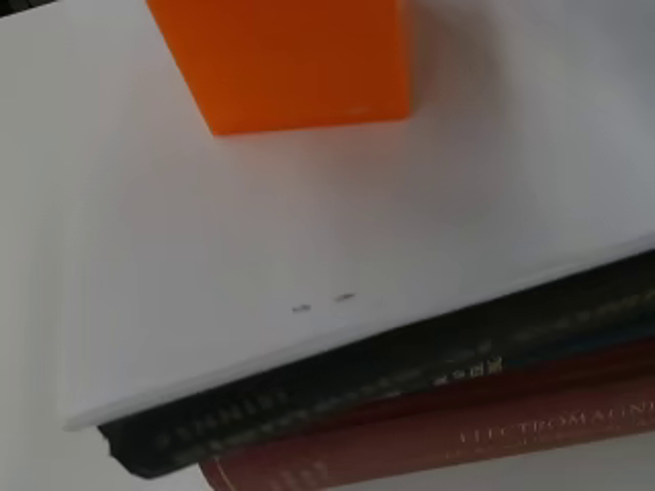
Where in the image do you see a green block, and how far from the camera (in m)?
No green block in this image.

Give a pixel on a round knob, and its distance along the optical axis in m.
Not in this picture.

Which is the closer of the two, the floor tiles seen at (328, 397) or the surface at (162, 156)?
Not visible.

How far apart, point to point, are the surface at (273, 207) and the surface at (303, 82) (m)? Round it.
0.03m.

